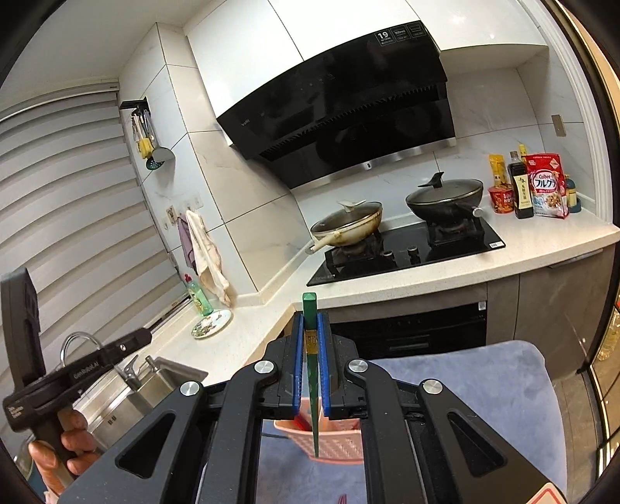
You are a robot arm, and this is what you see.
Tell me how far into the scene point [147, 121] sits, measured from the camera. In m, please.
Looks like 0.743 metres.
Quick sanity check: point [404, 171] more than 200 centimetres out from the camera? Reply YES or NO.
NO
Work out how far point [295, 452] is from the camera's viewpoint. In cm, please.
36.4 centimetres.
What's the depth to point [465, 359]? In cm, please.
41.0 centimetres.
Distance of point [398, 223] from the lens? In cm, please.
Point [398, 223] sits about 116.5 centimetres away.
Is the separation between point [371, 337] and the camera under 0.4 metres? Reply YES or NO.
NO
